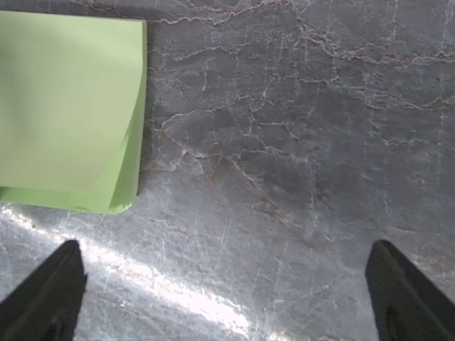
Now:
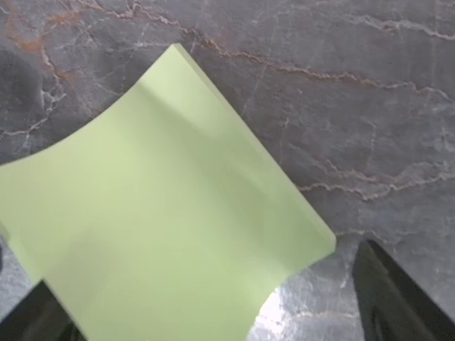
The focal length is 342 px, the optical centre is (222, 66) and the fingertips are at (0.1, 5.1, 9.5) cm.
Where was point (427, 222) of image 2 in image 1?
[257, 35]
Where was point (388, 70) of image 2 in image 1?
out of view
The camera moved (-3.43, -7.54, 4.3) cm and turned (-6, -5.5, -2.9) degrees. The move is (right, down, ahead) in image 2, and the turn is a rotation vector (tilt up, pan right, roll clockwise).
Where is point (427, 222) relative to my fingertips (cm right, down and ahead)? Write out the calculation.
Match in image 1: (257, 35)
Lens distortion: small
With the camera's turn undone = (257, 35) rotated by (6, 5.5, 2.9) degrees = (294, 0)
Parallax in y = 0 − 222 = -222 px
Pixels from centre = 0 − 66 = -66 px
Depth = (focal length × move down − pixels from centre × move ahead) / parallax = (342 × (-7.54) − (-66) × 4.3) / (-222) = (-2578.68 − (-283.8)) / (-222) = -2294.88 / (-222) = 10.3 cm
Right of the camera ≈ 6.1 cm
Down from the camera ≈ 4.4 cm
Offset = (right, down, depth) − fingertips = (6.1, 4.4, 10.3) − (0.1, 5.1, 9.5) = (6.0, -0.7, 0.8) cm
Between the fingers? no
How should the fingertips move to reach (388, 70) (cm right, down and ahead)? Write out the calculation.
Match in image 1: out of view, so can't triangulate
Depth by eye ≈ 11.1 cm
Right of the camera = (x − centre x) × depth / focal length = (388 − 222) × 11.1 / 342 = 5.4 cm
Down from the camera = (y − centre y) × depth / focal length = (70 − 66) × 11.1 / 342 = 0.1 cm
Offset = (right, down, depth) − fingertips = (5.4, 0.1, 11.1) − (0.1, 5.1, 9.5) = (5.3, -5.0, 1.6) cm
Between the fingers? no
